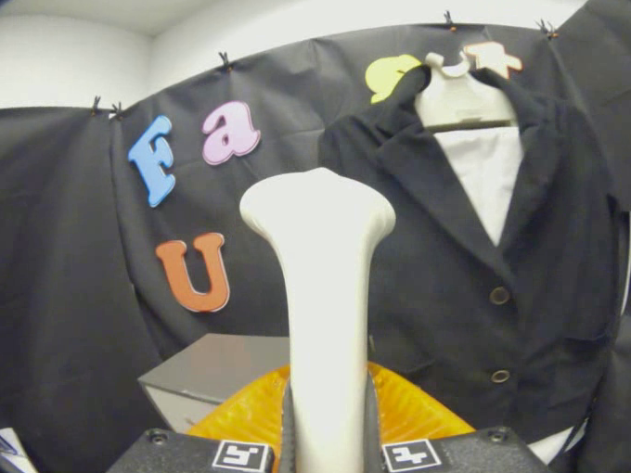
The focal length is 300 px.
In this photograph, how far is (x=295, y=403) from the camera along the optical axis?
0.315 ft

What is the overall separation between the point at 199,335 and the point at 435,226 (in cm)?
91.5

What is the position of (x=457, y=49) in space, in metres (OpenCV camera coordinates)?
(0.436, -0.689, 0.679)

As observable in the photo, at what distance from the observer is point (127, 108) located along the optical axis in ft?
3.127

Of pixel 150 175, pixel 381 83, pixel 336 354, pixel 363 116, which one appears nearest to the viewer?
pixel 336 354

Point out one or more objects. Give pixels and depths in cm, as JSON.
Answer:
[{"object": "white steamer", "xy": [325, 315], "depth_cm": 12.0}, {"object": "grey box", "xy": [204, 376], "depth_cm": 52.7}, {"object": "dark jacket", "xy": [492, 278], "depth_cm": 29.7}]

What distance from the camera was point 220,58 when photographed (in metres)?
0.909

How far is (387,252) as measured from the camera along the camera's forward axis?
1.095 feet

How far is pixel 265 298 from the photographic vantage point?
86.2 cm

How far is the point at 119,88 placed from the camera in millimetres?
972

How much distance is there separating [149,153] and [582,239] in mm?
1191

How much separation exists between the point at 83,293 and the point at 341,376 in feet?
3.601

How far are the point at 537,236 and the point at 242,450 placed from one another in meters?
0.369

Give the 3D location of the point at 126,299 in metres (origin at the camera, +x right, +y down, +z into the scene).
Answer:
(-0.734, 0.269, 0.962)

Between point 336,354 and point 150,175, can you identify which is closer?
point 336,354

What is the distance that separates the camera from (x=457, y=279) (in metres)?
0.310

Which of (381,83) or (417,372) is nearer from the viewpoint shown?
(417,372)

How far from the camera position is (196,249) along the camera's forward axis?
908 millimetres
